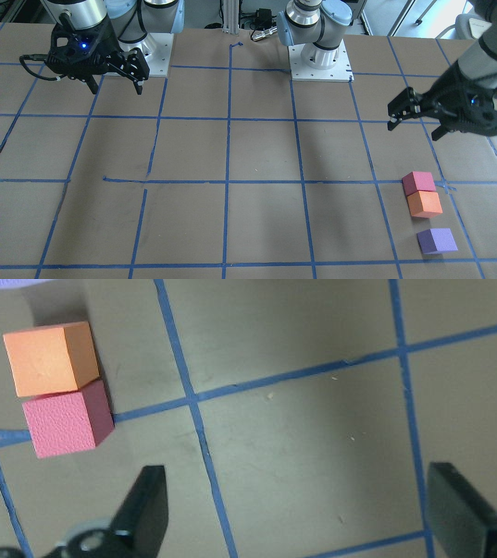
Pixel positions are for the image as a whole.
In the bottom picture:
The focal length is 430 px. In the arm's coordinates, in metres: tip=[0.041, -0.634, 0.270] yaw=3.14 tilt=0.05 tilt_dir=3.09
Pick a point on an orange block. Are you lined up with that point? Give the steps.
Orange block: pixel (47, 359)
Where the gripper would land: (267, 340)
Error right in the picture ≈ -0.209 m
Error up in the picture ≈ -0.003 m
Picture right, in the arm's axes = (cos(yaw), sin(yaw)) = (cos(3.14), sin(3.14)) = (-1.000, 0.002)
Picture up, in the arm's axes = (-sin(yaw), cos(yaw)) = (-0.002, -1.000)
Move = error right · picture right + error up · picture up = -0.209 · (-1.000, 0.002) + (-0.003) · (-0.002, -1.000) = (0.209, 0.003) m
Target = tip + move = (0.041, -0.634) + (0.209, 0.003) = (0.250, -0.631) m
Length of the move = √(0.209² + 0.003²) = 0.209 m
Lined up (within 0.02 m)? 0.209 ≥ 0.02, so no
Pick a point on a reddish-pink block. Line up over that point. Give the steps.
Reddish-pink block: pixel (62, 418)
Where the gripper would land: (267, 340)
Error right in the picture ≈ -0.203 m
Error up in the picture ≈ -0.063 m
Picture right, in the arm's axes = (cos(yaw), sin(yaw)) = (cos(3.14), sin(3.14)) = (-1.000, 0.002)
Picture up, in the arm's axes = (-sin(yaw), cos(yaw)) = (-0.002, -1.000)
Move = error right · picture right + error up · picture up = -0.203 · (-1.000, 0.002) + (-0.063) · (-0.002, -1.000) = (0.203, 0.063) m
Target = tip + move = (0.041, -0.634) + (0.203, 0.063) = (0.244, -0.571) m
Length of the move = √(0.203² + 0.063²) = 0.213 m
Lined up to begin with (within 0.02 m)? 0.213 ≥ 0.02, so no
